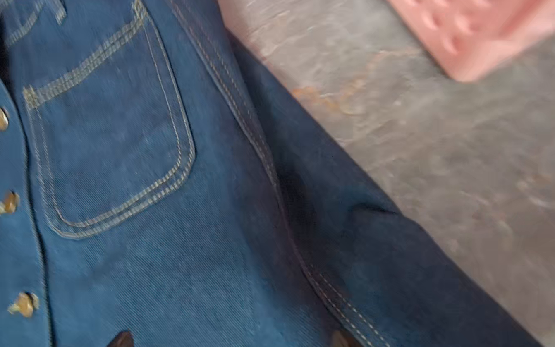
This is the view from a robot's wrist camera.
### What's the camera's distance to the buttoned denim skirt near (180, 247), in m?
Looks like 0.144 m.

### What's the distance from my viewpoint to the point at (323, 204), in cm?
Roughly 15.1 cm from the viewpoint.

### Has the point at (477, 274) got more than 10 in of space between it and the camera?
no

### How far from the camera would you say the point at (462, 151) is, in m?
The camera is 0.159 m from the point at (462, 151).

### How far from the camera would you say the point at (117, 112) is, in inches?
That's 6.7 in.

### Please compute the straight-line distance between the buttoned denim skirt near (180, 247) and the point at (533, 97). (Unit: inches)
Roughly 7.3 in in a straight line.

